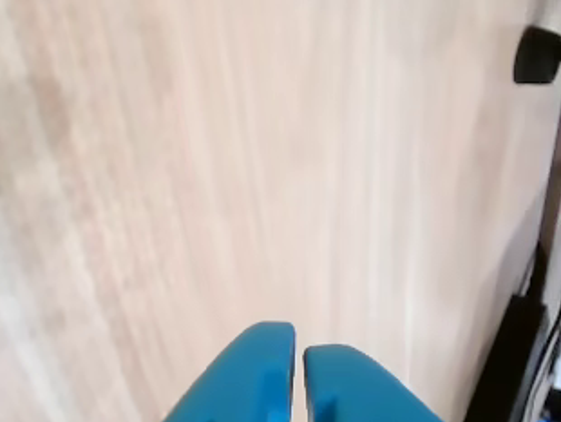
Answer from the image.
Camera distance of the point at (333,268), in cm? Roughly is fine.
28 cm
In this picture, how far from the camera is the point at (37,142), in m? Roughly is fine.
0.13 m
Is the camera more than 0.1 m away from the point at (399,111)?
yes
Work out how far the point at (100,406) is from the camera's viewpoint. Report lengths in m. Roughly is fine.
0.18 m
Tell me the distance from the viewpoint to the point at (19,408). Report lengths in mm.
153 mm
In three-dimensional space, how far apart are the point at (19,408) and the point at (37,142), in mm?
67 mm
